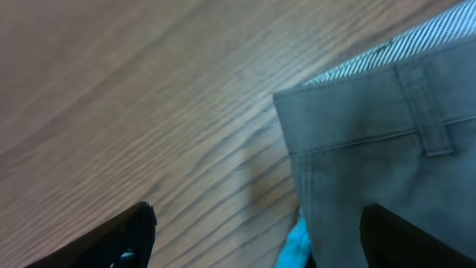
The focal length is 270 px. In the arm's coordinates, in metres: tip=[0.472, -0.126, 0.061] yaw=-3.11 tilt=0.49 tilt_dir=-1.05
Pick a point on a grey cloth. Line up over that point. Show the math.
Grey cloth: pixel (401, 132)
Going straight down, the gripper lands at: (284, 177)
Gap right in the image ≈ 0.061 m
Gap up in the image ≈ 0.030 m
Image right, in the arm's axes = (cos(yaw), sin(yaw)) = (cos(-3.11), sin(-3.11)) = (-1.000, -0.032)
Image up, in the arm's axes = (-sin(yaw), cos(yaw)) = (0.032, -1.000)
Move = gap right × image right + gap up × image up = 0.061 × (-1.000, -0.032) + 0.030 × (0.032, -1.000) = (-0.060, -0.032) m
New position = tip + move = (0.472, -0.126) + (-0.060, -0.032) = (0.412, -0.158) m
Distance to move = √((-0.060)² + (-0.032)²) = 0.068 m
Lined up before the move (within 0.02 m)? 0.068 ≥ 0.02, so no
